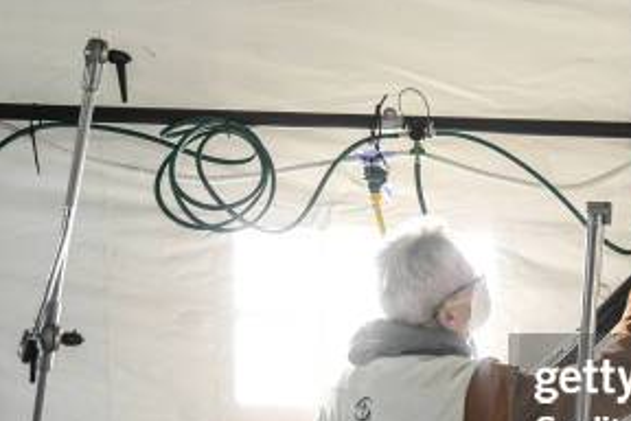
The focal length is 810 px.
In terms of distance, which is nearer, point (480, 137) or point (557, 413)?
point (557, 413)

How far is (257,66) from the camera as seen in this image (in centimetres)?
173

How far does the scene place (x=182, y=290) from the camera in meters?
1.79

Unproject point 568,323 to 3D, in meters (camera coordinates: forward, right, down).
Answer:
(1.76, 0.57, 0.25)

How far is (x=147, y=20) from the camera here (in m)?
1.73

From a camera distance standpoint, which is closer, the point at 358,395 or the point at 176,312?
the point at 358,395

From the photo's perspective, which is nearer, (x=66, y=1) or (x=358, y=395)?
(x=358, y=395)

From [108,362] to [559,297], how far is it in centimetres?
100

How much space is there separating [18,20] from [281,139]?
577mm

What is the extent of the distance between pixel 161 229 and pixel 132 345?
26 centimetres

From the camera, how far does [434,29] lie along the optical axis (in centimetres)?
172

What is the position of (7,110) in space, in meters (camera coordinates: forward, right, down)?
(1.61, -0.58, -0.19)

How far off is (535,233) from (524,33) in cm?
43

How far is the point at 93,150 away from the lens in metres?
1.77

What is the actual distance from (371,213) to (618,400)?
70 cm

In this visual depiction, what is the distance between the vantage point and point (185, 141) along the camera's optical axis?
65.2 inches

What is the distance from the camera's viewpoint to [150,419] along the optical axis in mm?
1812

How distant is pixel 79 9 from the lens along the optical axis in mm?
1728

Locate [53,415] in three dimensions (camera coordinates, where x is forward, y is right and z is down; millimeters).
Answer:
(1814, -569, 450)

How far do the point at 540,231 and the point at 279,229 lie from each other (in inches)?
22.4

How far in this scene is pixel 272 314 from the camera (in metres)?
1.79
